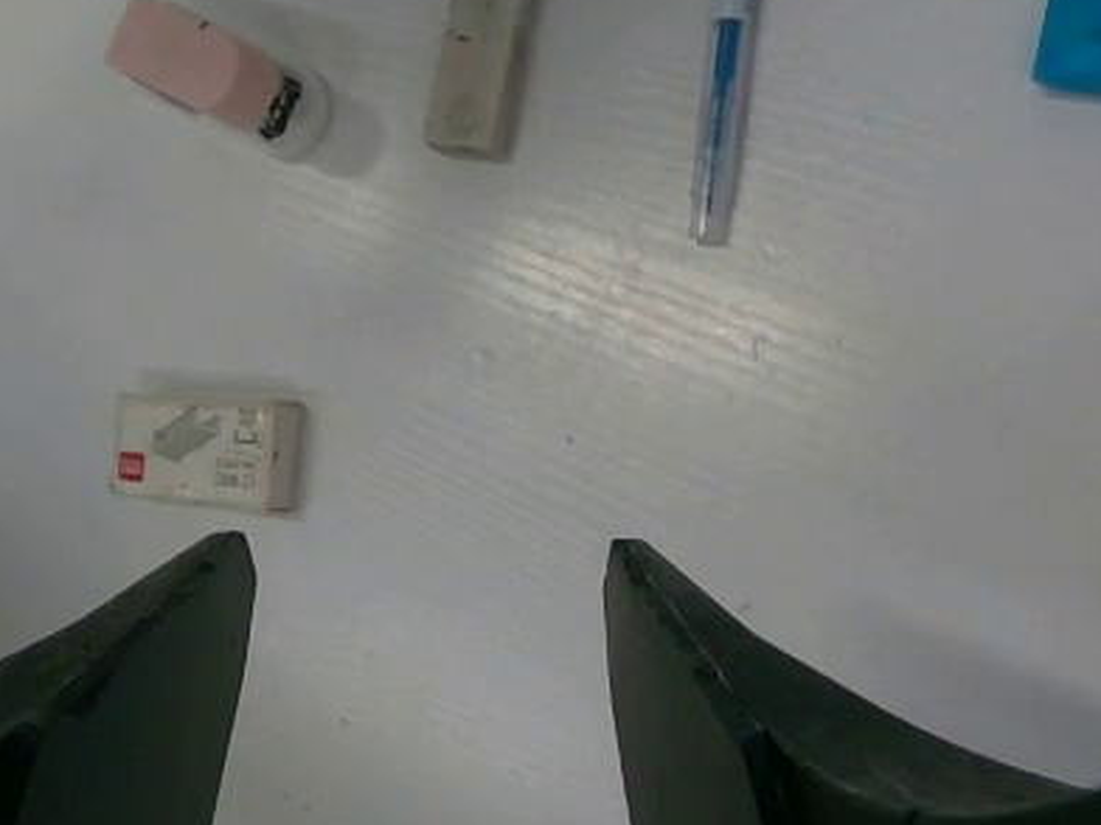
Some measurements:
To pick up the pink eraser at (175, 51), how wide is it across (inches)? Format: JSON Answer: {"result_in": 0.9}
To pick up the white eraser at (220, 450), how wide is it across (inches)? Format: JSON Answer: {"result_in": 1.2}
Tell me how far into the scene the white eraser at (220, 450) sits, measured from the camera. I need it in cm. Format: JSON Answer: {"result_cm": 30.8}
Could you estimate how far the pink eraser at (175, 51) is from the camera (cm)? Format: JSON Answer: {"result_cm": 29.5}
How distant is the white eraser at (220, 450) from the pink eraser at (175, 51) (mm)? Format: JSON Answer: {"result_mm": 108}
